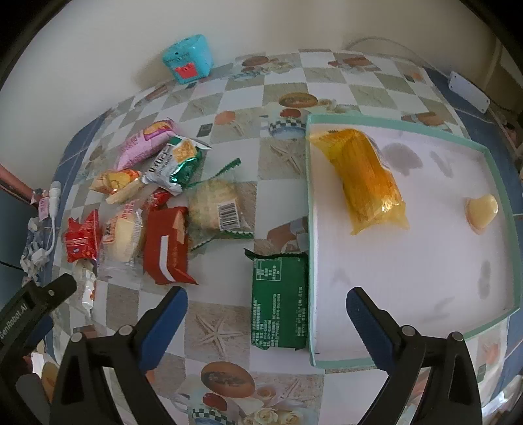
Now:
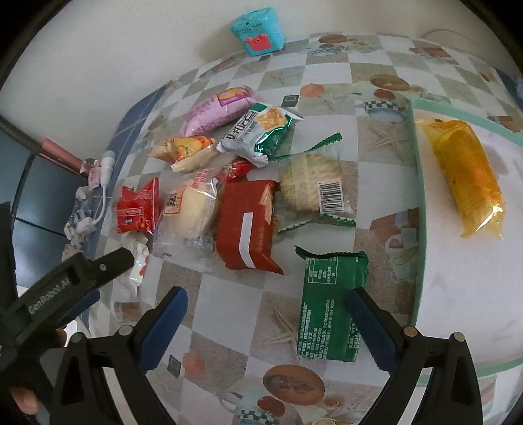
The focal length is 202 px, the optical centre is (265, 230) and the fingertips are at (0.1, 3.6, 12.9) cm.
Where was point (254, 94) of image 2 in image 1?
[175, 126]
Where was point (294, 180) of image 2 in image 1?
[199, 205]
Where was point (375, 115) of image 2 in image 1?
[278, 135]
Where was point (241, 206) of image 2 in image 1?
[159, 230]
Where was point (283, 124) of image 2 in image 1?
[193, 155]
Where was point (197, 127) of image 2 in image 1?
[127, 161]
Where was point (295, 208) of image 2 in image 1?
[201, 228]
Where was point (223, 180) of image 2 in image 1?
[147, 209]
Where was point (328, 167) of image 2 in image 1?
[226, 191]
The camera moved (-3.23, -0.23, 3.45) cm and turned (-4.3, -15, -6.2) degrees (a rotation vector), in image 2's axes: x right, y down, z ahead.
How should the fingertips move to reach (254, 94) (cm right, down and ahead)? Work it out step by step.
Same point in image 1: (175, 126)
Lens distortion: too large to triangulate
Depth by eye ≈ 21.0 cm
Right of the camera ≈ -1.3 cm
Down from the camera ≈ -17.0 cm
Offset = (right, down, depth) - fingertips = (-1.3, -17.0, 21.0) - (0.1, 3.6, 12.9) = (-1.4, -20.6, 8.1) cm
Between the fingers? no
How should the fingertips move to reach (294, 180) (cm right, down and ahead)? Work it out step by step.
Same point in image 1: (199, 205)
Lens distortion: too large to triangulate
Depth by eye ≈ 15.4 cm
Right of the camera = (x - centre x) * depth / focal length = (294 - 265) * 15.4 / 202 = 2.2 cm
Down from the camera = (y - centre y) * depth / focal length = (180 - 230) * 15.4 / 202 = -3.8 cm
Offset = (right, down, depth) - fingertips = (2.2, -3.8, 15.4) - (0.1, 3.6, 12.9) = (2.1, -7.4, 2.5) cm
Between the fingers? no
